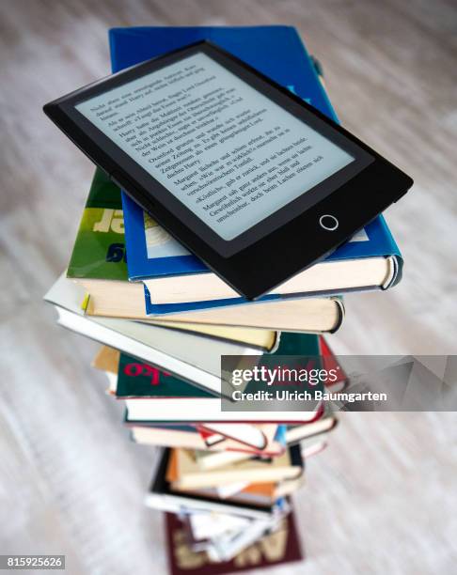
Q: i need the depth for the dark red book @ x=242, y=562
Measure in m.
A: 0.760 m
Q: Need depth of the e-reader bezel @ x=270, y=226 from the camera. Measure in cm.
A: 41.0 cm
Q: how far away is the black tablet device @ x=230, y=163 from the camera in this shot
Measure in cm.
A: 43.0 cm
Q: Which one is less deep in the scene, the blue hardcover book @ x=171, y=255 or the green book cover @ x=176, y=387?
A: The blue hardcover book
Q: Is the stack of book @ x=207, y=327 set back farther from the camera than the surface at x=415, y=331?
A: Nope
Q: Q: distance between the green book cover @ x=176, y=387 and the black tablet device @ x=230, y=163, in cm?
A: 18.2 cm
